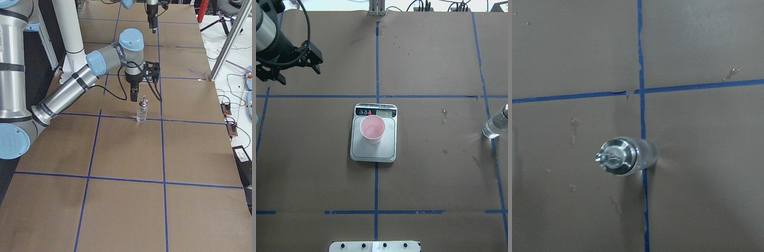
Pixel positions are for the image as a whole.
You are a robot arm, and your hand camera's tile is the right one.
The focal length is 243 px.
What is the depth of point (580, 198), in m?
0.527
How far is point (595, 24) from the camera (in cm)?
54.4
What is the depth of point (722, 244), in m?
0.465
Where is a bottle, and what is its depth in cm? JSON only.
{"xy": [625, 156], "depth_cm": 34.1}
